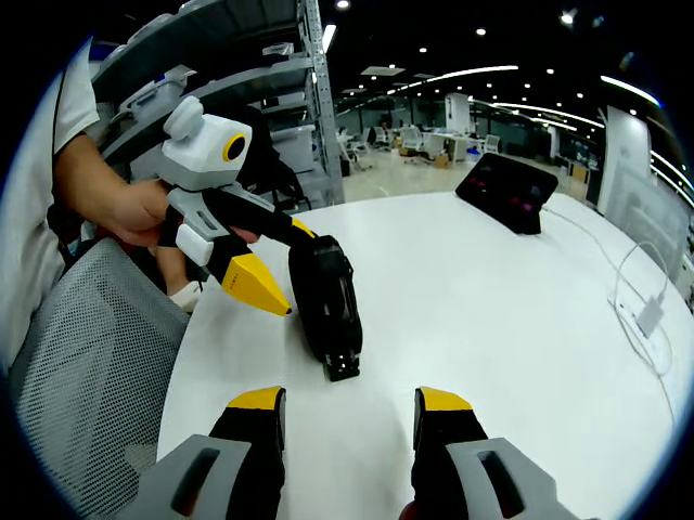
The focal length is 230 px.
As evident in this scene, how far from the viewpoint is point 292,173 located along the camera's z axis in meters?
0.845

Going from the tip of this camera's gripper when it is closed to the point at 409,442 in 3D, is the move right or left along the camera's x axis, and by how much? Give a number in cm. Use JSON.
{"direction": "right", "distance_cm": 3.6}

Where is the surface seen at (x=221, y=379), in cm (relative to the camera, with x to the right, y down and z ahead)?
(-12.1, 9.7, 17.4)

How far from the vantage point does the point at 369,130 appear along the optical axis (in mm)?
4419

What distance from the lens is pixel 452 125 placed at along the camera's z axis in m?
4.045

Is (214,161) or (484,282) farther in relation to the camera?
(484,282)

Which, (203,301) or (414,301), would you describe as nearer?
(414,301)

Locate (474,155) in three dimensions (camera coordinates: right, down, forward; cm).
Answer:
(254.6, -248.9, 374.5)

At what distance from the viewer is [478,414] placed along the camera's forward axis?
12.9 centimetres

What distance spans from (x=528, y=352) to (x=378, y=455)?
161 mm

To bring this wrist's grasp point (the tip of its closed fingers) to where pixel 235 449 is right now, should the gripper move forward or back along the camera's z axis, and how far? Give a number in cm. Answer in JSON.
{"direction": "back", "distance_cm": 7.4}

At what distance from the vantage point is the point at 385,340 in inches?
7.84

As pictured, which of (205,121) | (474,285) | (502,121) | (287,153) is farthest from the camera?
(502,121)

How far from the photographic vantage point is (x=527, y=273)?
9.62 inches

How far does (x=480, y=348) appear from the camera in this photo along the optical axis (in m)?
0.176

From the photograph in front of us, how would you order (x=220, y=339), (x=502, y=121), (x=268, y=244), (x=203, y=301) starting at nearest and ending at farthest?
(x=220, y=339) → (x=203, y=301) → (x=268, y=244) → (x=502, y=121)

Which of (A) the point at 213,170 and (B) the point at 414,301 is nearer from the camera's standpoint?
(A) the point at 213,170

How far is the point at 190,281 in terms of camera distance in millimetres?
632

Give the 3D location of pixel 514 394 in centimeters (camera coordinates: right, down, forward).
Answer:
(13.3, 9.7, 13.3)

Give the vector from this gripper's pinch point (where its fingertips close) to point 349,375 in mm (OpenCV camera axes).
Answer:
(-5, 18, 46)

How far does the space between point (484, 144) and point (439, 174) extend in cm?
193.9

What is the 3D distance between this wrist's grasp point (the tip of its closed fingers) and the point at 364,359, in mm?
62

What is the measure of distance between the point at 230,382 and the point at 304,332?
0.292 feet

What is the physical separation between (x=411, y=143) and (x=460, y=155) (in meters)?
0.989

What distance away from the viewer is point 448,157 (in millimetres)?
3547

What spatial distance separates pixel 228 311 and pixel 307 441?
0.606ft

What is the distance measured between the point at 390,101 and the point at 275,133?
5235 mm
